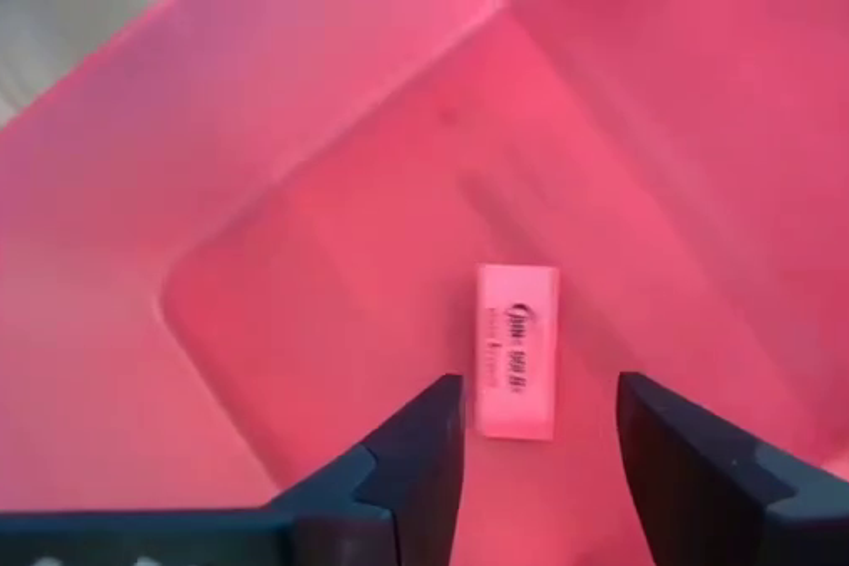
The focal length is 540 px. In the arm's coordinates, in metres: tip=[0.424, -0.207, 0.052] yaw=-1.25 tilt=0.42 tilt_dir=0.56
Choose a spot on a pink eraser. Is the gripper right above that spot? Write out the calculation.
Pink eraser: pixel (516, 287)
Where the gripper would land: (549, 375)
Error right in the picture ≈ -0.009 m
Error up in the picture ≈ 0.025 m
Picture right, in the arm's axes = (cos(yaw), sin(yaw)) = (cos(-1.25), sin(-1.25)) = (0.315, -0.949)
Picture up, in the arm's axes = (-sin(yaw), cos(yaw)) = (0.949, 0.315)
Move = error right · picture right + error up · picture up = -0.009 · (0.315, -0.949) + 0.025 · (0.949, 0.315) = (0.021, 0.016) m
Target = tip + move = (0.424, -0.207) + (0.021, 0.016) = (0.445, -0.191) m
Length of the move = √(0.021² + 0.016²) = 0.026 m
Lined up (within 0.02 m)? 0.026 ≥ 0.02, so no
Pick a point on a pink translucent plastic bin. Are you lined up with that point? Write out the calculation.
Pink translucent plastic bin: pixel (230, 216)
Where the gripper would land: (549, 375)
Error right in the picture ≈ -0.099 m
Error up in the picture ≈ 0.049 m
Picture right, in the arm's axes = (cos(yaw), sin(yaw)) = (cos(-1.25), sin(-1.25)) = (0.315, -0.949)
Picture up, in the arm's axes = (-sin(yaw), cos(yaw)) = (0.949, 0.315)
Move = error right · picture right + error up · picture up = -0.099 · (0.315, -0.949) + 0.049 · (0.949, 0.315) = (0.015, 0.109) m
Target = tip + move = (0.424, -0.207) + (0.015, 0.109) = (0.439, -0.098) m
Length of the move = √(0.015² + 0.109²) = 0.110 m
Lined up (within 0.02 m)? 0.110 ≥ 0.02, so no
